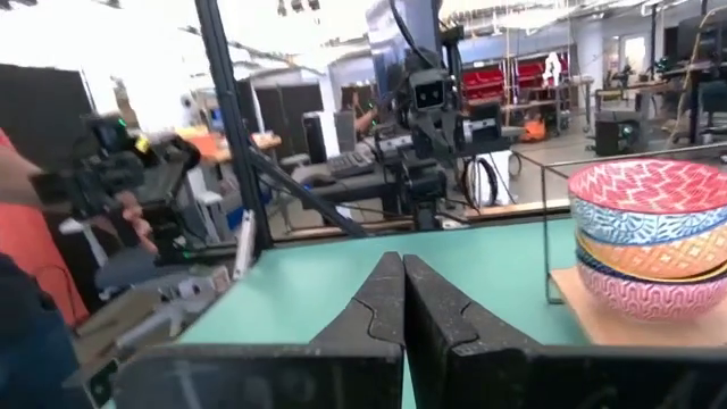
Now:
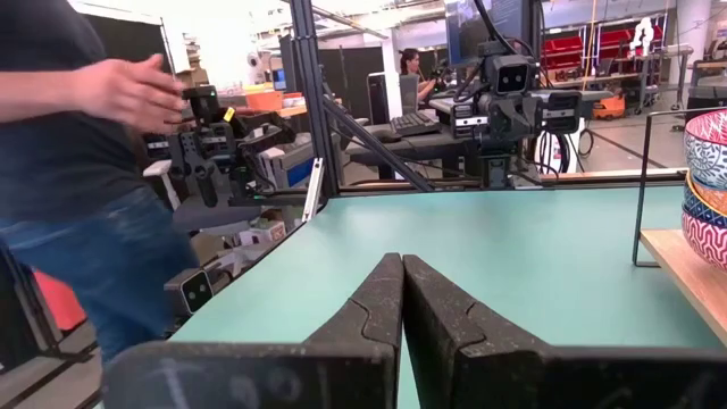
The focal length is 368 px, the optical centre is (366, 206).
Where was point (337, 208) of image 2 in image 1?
[272, 260]
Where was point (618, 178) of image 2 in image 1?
[534, 211]
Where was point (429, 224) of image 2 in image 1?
[362, 273]
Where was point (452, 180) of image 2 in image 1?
[384, 223]
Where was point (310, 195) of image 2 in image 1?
[241, 251]
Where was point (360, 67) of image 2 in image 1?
[299, 104]
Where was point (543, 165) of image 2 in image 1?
[470, 201]
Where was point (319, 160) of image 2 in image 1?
[249, 213]
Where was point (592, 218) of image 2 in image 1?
[512, 255]
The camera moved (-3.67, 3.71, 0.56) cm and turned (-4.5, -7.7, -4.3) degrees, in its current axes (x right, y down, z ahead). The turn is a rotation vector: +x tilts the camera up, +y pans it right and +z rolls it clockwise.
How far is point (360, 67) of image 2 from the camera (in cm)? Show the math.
Match in image 1: (299, 104)
Lens distortion: small
Corrected for the turn = (299, 104) rotated by (4.5, 7.7, 4.3) degrees = (357, 71)
Disparity in y = 71 - 67 = 4 px, too small to triangulate
Depth: about 339.3 cm
